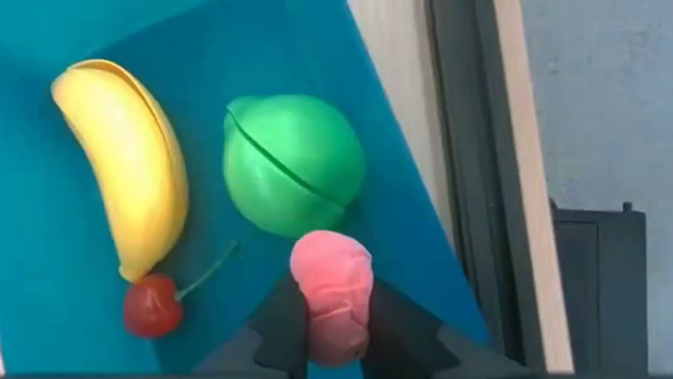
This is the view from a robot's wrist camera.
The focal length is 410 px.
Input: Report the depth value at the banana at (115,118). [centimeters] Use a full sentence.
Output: The depth of the banana at (115,118) is 15.1 centimeters.
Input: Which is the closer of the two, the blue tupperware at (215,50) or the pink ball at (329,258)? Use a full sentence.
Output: Of the two, the blue tupperware at (215,50) and the pink ball at (329,258), the one nearest the camera is the pink ball.
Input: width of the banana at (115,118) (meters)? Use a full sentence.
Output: For the banana at (115,118), the width is 0.032 meters.
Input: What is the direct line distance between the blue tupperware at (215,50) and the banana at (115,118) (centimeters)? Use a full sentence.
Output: Between the blue tupperware at (215,50) and the banana at (115,118), the distance is 6.0 centimeters.
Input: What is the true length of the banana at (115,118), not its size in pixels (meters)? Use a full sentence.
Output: In the real world, the longest dimension of the banana at (115,118) is about 0.082 meters.
